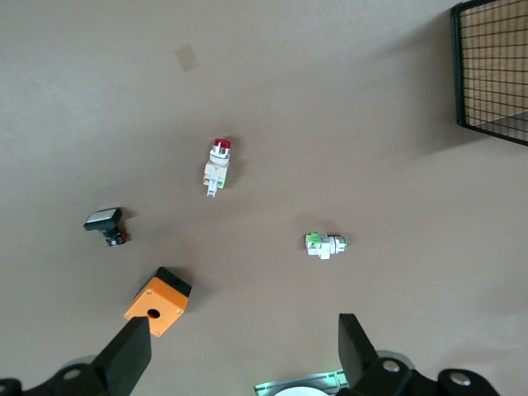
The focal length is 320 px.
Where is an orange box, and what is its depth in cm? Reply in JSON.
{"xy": [157, 302], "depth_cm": 51.6}
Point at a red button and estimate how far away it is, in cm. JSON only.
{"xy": [217, 165], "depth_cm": 46.1}
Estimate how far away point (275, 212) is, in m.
0.522
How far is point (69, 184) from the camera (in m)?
0.503
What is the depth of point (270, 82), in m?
0.441
